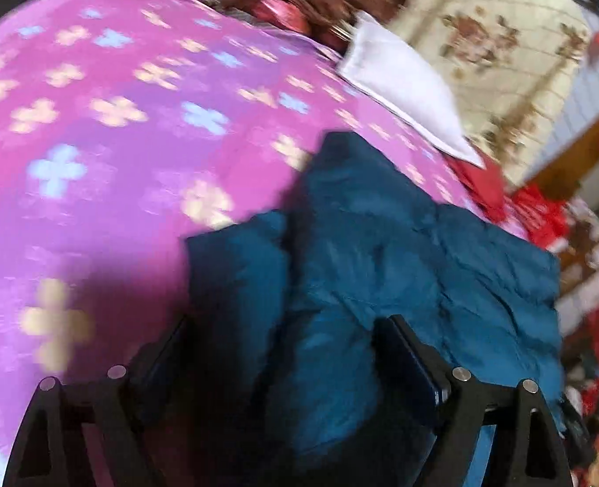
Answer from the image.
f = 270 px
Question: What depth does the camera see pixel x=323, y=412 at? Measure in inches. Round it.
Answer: 3 inches, roughly.

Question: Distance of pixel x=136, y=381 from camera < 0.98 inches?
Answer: No

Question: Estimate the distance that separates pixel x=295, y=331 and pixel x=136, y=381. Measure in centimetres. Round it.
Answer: It's about 6 centimetres.

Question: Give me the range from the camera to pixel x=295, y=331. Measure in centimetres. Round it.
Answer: I'd estimate 10 centimetres.

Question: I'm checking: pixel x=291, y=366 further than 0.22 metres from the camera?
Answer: No

